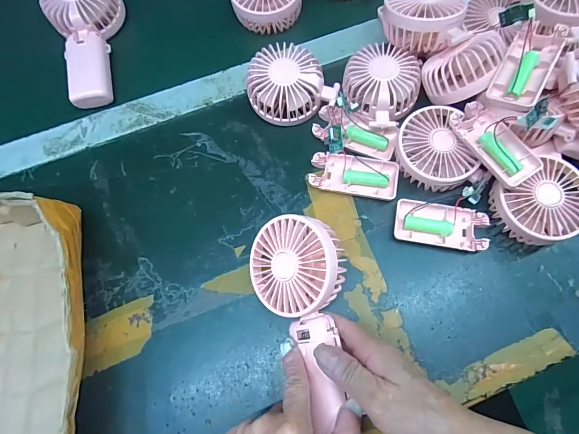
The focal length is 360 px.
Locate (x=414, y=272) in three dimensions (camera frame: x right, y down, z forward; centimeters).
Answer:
(12.8, 5.7, 34.9)

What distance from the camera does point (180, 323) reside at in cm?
35.8

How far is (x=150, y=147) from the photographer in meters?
0.428

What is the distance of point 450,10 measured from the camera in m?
0.350

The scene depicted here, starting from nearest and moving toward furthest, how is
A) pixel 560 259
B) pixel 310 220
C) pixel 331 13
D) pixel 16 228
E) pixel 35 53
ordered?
pixel 310 220
pixel 560 259
pixel 16 228
pixel 331 13
pixel 35 53

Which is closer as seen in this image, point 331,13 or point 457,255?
point 457,255

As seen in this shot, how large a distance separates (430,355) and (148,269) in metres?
0.293

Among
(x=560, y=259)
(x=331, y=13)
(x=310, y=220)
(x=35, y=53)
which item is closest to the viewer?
(x=310, y=220)

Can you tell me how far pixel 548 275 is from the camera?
33.3 centimetres

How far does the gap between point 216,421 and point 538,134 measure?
0.413 metres

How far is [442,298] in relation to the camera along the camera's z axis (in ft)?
1.109

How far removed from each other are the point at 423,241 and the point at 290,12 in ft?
1.057

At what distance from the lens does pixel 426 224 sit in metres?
0.352

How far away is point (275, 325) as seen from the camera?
0.347 meters

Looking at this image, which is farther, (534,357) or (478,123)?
(478,123)

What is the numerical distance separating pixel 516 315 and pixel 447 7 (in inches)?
12.52

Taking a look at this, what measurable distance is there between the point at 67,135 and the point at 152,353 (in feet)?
0.886

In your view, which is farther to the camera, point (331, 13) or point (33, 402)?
point (331, 13)

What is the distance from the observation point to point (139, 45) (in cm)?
55.8

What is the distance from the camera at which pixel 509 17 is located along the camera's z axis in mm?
325

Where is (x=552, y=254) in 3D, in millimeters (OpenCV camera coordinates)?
(266, 38, 335)

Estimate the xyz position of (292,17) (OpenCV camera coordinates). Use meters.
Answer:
(0.005, -0.254, 0.452)

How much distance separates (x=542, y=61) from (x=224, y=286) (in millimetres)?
381
